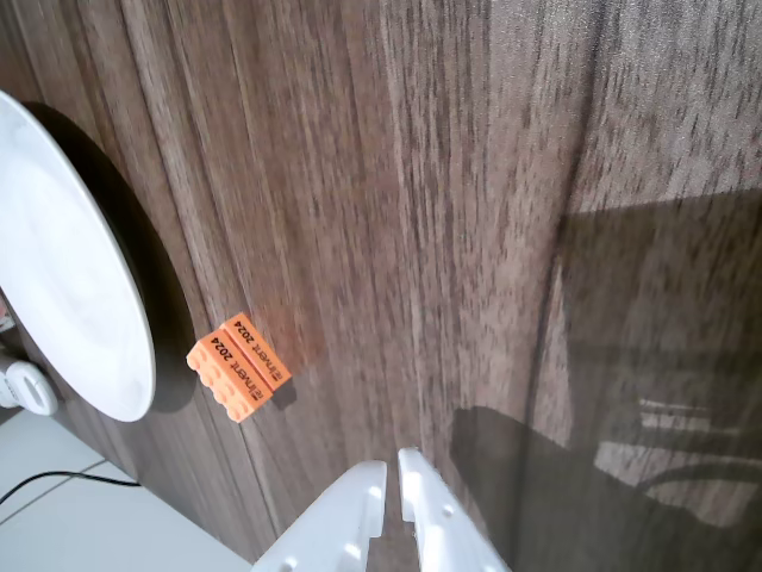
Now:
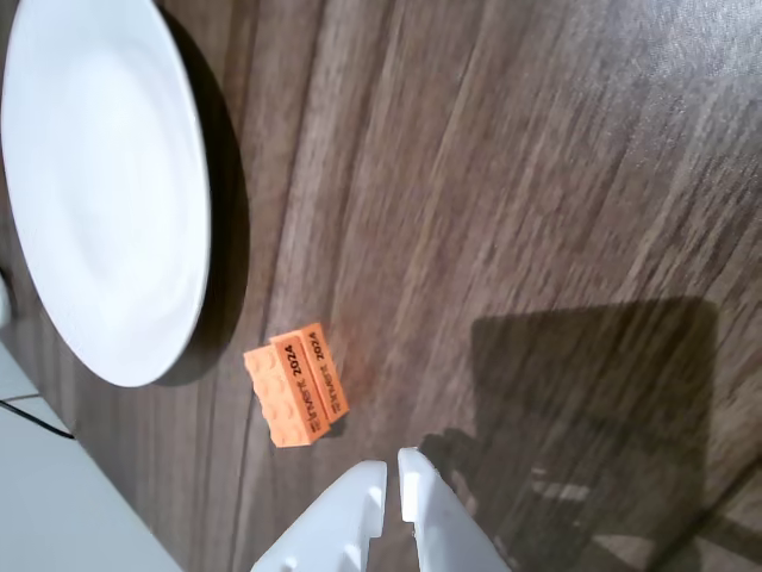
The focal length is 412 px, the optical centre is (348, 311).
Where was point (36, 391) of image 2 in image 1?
[102, 458]
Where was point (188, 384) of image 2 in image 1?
[189, 402]
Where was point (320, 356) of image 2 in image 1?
[250, 339]
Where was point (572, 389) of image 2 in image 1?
[410, 291]
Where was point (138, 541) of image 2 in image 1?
[212, 552]
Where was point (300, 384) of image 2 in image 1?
[233, 366]
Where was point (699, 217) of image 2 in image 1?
[419, 117]
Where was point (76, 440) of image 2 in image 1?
[143, 486]
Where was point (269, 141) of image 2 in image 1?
[149, 179]
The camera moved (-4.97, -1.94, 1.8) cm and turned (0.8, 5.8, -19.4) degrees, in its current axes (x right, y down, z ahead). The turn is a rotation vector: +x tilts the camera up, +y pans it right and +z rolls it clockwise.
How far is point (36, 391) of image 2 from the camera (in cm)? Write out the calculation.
Match in image 1: (102, 458)
Lens distortion: small
With the camera's turn undone = (102, 458) rotated by (-0.8, -5.8, 19.4) degrees = (1, 371)
Parallax in x = 1 - 36 = -35 px
Pixels from centre = 1 - 348 = -347 px
Depth = (focal length * move right - pixels from centre * move ahead) / parallax = (412 * (-4.97) - (-347) * 1.8) / (-35) = (-2047.64 - (-624.6)) / (-35) = -1423.04 / (-35) = 40.7 cm
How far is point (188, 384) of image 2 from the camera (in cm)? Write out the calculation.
Match in image 1: (189, 402)
Lens distortion: small
With the camera's turn undone = (189, 402) rotated by (-0.8, -5.8, 19.4) degrees = (115, 344)
Parallax in x = 115 - 188 = -73 px
Pixels from centre = 115 - 348 = -233 px
Depth = (focal length * move right - pixels from centre * move ahead) / parallax = (412 * (-4.97) - (-233) * 1.8) / (-73) = (-2047.64 - (-419.4)) / (-73) = -1628.24 / (-73) = 22.3 cm
